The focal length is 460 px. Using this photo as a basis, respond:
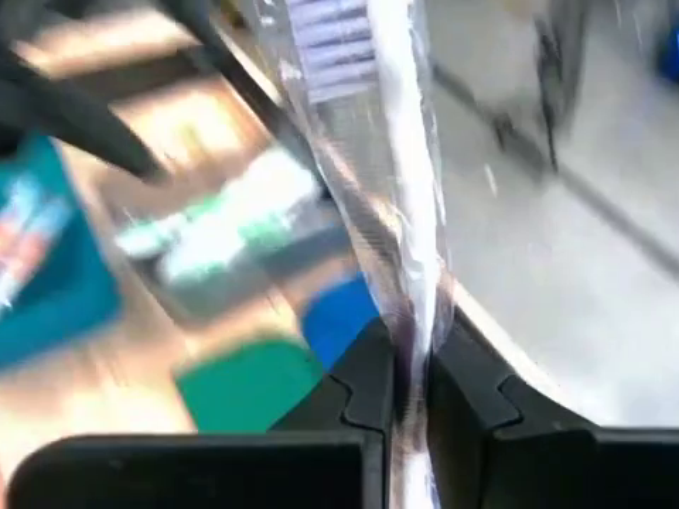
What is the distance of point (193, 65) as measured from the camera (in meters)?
0.596

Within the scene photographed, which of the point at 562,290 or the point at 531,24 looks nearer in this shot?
the point at 562,290

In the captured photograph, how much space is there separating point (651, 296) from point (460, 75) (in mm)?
1341

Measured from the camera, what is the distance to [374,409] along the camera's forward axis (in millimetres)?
63

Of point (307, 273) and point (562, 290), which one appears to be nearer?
point (307, 273)

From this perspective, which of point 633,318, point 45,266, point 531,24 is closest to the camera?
point 45,266

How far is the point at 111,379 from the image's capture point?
0.351 meters

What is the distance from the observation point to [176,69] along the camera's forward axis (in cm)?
58.8

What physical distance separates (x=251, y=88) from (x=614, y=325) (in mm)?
1338

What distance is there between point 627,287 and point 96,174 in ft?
5.193

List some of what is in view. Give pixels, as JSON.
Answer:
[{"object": "wrapped toothbrush", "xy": [378, 184]}]

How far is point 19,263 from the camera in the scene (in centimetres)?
36.1

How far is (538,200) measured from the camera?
170.4 centimetres

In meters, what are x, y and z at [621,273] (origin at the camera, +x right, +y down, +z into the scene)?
(0.967, 0.066, 1.505)

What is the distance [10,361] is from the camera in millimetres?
339

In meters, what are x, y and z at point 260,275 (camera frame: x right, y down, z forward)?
(-0.069, 0.018, 0.410)

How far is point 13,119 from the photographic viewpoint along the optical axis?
18.0 cm

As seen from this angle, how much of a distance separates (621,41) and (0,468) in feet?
10.492
